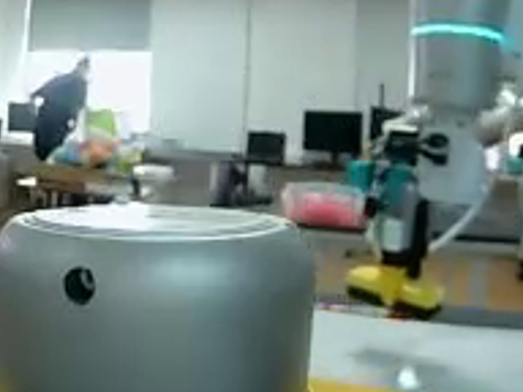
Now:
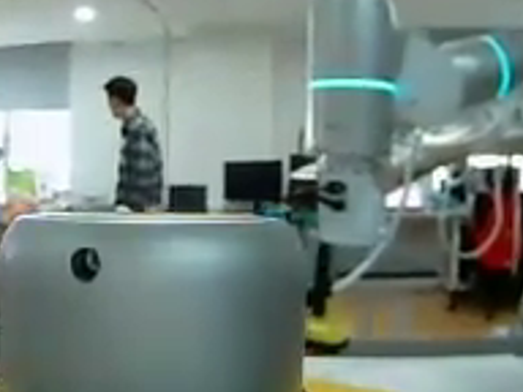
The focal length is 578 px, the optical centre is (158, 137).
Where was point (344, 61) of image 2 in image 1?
[450, 6]
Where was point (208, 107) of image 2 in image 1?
[290, 54]
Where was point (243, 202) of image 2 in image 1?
[321, 154]
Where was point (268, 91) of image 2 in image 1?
[351, 40]
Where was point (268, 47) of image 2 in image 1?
out of view
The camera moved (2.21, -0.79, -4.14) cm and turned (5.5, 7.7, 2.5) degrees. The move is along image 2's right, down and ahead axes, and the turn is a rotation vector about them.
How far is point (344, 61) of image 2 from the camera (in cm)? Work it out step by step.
In image 1: (450, 6)
Lens distortion: too large to triangulate
Estimated depth ≈ 58.5 cm
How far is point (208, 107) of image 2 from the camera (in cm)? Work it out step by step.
In image 1: (290, 54)
Lens distortion: small
Without the rotation = (290, 54) rotated by (-5.5, -7.7, -2.5) degrees = (207, 107)
Shift in x = 207 - 208 = -1 px, too small to triangulate
Estimated depth ≈ 522.1 cm
